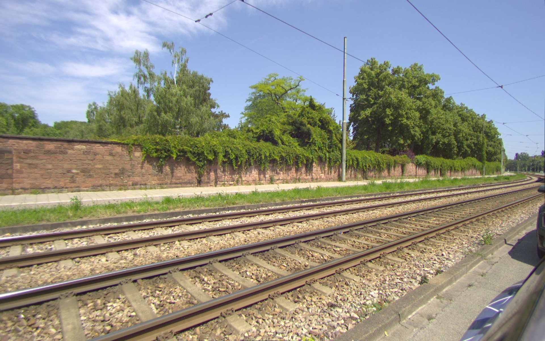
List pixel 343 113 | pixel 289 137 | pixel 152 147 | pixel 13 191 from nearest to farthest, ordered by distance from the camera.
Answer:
1. pixel 13 191
2. pixel 152 147
3. pixel 289 137
4. pixel 343 113

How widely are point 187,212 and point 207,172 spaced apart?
697 centimetres

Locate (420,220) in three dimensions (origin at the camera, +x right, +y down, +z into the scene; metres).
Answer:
(4.68, 1.57, 8.68)

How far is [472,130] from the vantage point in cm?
5971

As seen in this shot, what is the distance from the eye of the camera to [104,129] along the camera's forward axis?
51.2 metres

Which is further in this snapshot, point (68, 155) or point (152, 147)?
point (152, 147)

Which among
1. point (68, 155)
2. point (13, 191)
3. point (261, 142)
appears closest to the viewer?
point (13, 191)

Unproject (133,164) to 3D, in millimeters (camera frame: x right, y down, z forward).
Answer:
(-6179, -98, 12879)

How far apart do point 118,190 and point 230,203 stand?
6090 mm

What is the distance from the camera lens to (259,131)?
61.4ft

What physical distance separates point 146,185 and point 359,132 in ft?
123

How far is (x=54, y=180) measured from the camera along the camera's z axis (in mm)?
11059

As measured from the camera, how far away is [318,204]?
10.9m

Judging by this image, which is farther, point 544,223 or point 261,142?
point 261,142

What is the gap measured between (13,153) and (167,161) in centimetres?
564

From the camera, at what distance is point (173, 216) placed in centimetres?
805

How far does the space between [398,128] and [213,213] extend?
34757mm

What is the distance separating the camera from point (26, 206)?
25.6ft

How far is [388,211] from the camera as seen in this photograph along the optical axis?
33.3ft

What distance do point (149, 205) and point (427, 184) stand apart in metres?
19.6

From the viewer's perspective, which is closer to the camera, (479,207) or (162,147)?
(479,207)

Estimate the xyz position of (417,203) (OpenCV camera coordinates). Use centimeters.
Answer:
(648, 154, 1229)

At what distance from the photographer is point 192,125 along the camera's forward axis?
29447 mm
